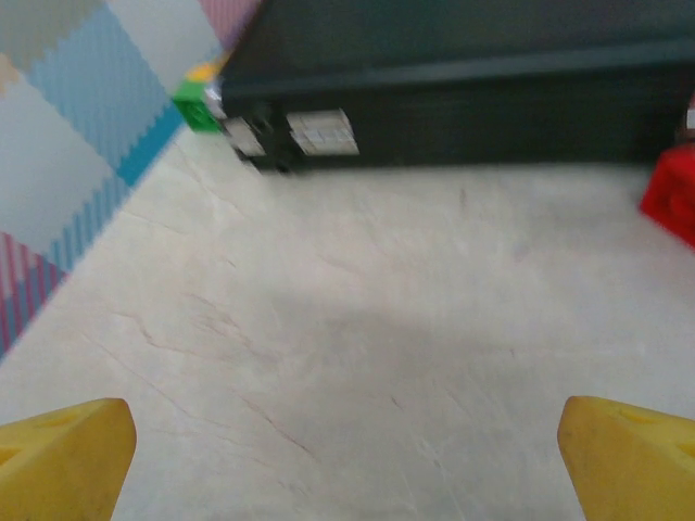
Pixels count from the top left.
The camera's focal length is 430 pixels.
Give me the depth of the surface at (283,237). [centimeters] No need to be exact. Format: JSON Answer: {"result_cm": 23}
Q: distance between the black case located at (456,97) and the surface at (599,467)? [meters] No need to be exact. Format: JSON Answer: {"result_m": 0.15}
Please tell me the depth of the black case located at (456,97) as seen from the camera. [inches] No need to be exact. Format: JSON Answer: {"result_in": 7}
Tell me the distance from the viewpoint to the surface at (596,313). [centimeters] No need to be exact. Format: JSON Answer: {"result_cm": 17}
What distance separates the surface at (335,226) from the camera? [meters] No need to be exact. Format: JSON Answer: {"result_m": 0.23}
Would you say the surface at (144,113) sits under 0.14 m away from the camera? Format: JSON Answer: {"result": false}
